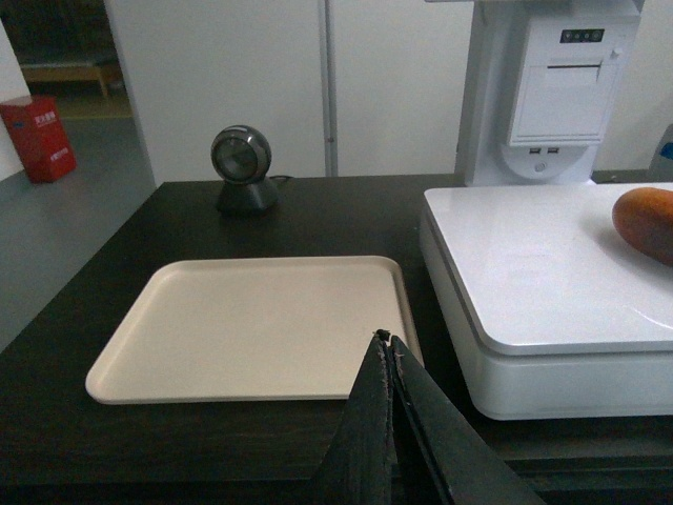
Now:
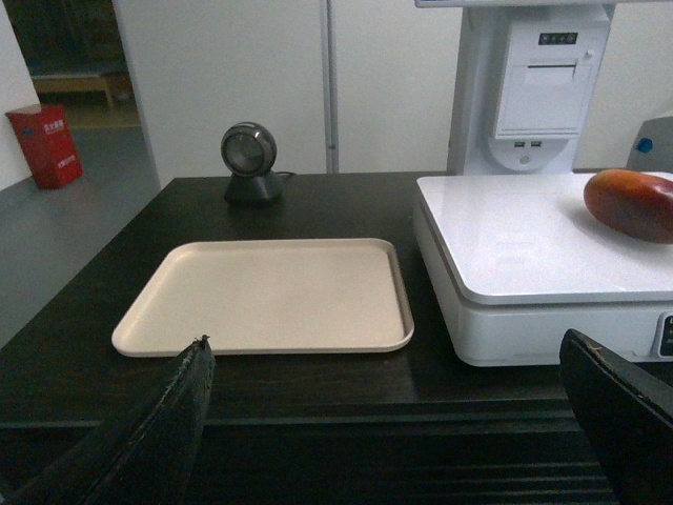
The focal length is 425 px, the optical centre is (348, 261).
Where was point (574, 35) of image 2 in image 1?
[600, 31]
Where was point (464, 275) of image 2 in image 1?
[482, 318]
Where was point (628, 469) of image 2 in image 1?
on the gripper
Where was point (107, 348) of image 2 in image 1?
[82, 392]
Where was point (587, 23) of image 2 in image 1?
[615, 18]
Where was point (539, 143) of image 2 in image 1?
[557, 150]
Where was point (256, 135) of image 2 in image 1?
[248, 139]
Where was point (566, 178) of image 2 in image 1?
[587, 189]
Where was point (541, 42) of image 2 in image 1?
[562, 40]
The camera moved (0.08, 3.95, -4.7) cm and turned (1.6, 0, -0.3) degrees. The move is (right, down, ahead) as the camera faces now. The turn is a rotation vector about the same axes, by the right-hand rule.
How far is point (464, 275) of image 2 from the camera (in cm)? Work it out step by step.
In image 1: (482, 318)
Lens distortion: small
Without the rotation = (482, 318) rotated by (-1.6, 0, 0.3) degrees = (482, 331)
Shift in y = 331 - 275 = 56 px
Pixels from centre = 331 - 261 = 70 px
Depth = (focal length * move down - pixels from centre * move ahead) / shift = (425 * 3.95 - 70 * (-4.7)) / 56 = (1678.75 - (-329)) / 56 = 2007.75 / 56 = 35.9 cm
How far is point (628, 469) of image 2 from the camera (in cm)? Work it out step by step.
In image 1: it moves with the camera, so can't triangulate
Depth by eye: about 8.0 cm
